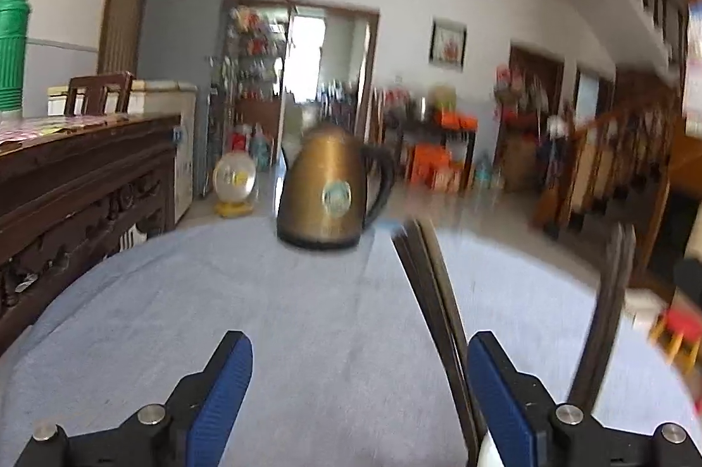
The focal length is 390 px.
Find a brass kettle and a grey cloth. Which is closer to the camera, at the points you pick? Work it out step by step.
Brass kettle: at (323, 212), depth ≈ 59.5 cm
Grey cloth: at (344, 463), depth ≈ 26.0 cm
Comparison: 26.0 < 59.5
Closer to the camera: grey cloth
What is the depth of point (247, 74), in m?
4.02
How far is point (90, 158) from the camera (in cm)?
47.3
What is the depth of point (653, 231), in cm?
184.2
